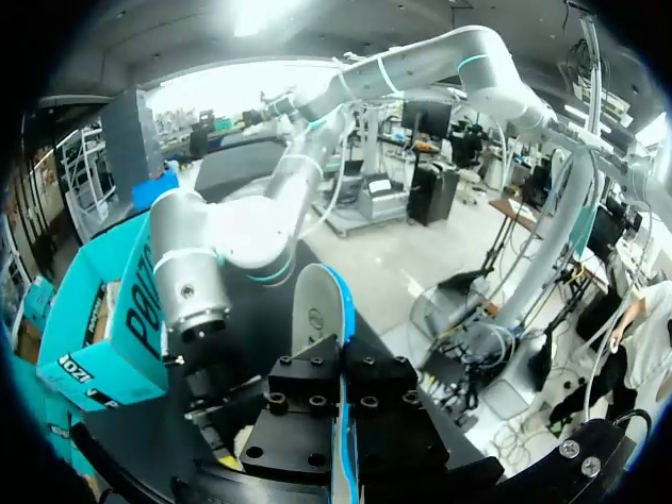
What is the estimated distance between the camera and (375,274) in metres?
1.60

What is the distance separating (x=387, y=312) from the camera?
1328mm

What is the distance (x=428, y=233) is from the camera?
2.12 meters

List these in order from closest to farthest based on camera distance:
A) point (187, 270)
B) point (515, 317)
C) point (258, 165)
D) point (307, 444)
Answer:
1. point (307, 444)
2. point (187, 270)
3. point (515, 317)
4. point (258, 165)

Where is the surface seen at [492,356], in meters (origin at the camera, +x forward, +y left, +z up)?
(0.775, -0.725, -0.483)

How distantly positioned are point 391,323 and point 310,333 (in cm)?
121.1

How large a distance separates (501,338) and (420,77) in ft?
3.27

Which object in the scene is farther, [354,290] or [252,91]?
[252,91]

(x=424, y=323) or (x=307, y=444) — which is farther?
(x=424, y=323)

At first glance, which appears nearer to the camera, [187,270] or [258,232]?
[187,270]

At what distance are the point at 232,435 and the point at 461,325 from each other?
37.60 inches

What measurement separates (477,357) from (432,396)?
0.948 feet

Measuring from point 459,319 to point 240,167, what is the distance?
1447mm

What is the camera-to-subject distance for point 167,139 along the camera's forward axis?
272.0 centimetres

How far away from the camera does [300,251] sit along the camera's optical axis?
0.55m

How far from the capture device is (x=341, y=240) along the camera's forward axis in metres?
1.92

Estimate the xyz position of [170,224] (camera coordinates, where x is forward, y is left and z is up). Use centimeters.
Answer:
(25.8, 23.6, 4.0)

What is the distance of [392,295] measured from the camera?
1447 millimetres

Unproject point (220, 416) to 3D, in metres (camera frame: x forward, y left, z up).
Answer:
(0.229, 0.169, -0.235)

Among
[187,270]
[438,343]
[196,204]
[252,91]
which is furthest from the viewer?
[252,91]

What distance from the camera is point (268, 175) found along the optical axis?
112.6cm

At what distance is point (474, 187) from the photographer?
3.16 metres

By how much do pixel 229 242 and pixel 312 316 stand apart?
0.19 metres
